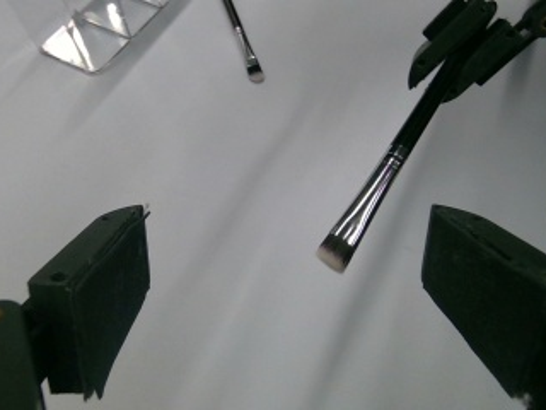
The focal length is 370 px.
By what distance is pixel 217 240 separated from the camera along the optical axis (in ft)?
0.69

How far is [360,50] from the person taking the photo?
11.31 inches

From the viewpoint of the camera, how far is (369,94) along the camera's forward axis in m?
0.27

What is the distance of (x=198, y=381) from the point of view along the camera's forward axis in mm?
178

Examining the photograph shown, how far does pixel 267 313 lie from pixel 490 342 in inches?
5.12

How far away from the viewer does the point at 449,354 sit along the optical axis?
0.628 ft

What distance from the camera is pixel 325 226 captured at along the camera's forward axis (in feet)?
0.72

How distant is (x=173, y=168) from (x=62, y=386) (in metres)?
0.18

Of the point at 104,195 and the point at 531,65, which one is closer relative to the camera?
the point at 104,195

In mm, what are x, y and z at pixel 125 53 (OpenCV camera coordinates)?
(-112, -114, 272)

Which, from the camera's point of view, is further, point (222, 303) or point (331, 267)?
point (222, 303)

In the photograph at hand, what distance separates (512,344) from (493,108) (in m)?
0.24

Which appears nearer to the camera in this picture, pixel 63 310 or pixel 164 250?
pixel 63 310

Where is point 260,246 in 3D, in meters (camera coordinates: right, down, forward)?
(-0.008, 0.024, 0.211)

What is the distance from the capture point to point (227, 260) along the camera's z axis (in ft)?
0.68

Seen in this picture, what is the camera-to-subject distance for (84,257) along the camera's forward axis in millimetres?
69

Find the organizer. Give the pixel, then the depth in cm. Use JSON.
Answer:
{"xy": [98, 35], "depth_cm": 24.6}

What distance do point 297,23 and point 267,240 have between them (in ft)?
0.61
